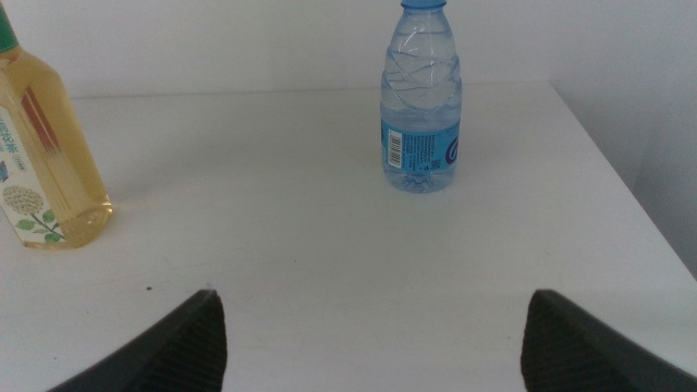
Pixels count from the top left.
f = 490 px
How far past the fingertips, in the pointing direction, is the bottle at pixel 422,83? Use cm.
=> 27.1 centimeters
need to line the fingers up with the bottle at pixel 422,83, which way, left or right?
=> right
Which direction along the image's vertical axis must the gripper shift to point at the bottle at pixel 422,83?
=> up
